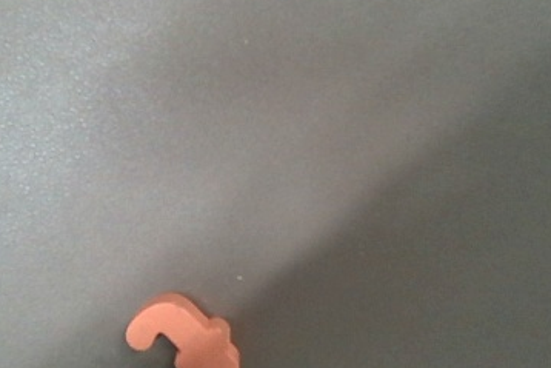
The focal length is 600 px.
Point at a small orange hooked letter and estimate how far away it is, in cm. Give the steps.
Location: (183, 342)
Edges: (139, 312), (240, 366)
Size in the image = √((240 - 139)² + (366 - 312)²) = 115 px
Real size ≈ 3.0 cm
Depth = focal length × real size / size in the image = 600 × 3.0 / 115 = 15.7 cm
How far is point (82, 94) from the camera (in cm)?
15.1
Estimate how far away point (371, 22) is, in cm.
14.4
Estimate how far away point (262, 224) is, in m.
0.15
